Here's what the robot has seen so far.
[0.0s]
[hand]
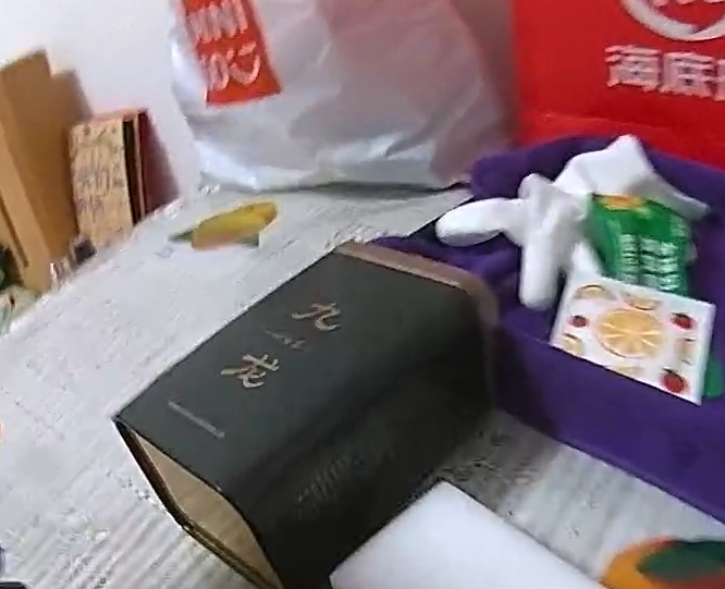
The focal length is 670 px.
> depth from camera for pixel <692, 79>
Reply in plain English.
About 13.9 in from the camera.
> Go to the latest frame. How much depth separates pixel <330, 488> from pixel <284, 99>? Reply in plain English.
Roughly 9.2 in.
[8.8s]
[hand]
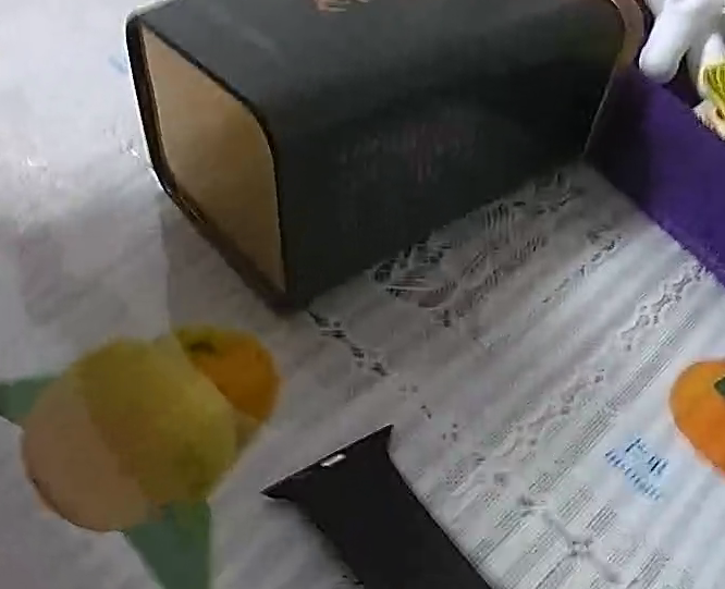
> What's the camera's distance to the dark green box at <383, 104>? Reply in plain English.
Roughly 5.5 in from the viewpoint.
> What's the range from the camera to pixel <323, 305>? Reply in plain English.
About 6.9 in.
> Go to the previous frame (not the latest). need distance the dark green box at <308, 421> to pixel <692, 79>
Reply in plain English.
Looks like 12.1 in.
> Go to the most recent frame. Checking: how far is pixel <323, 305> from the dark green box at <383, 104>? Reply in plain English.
They're about 2.3 in apart.
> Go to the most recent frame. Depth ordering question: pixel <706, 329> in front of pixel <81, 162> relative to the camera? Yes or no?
yes
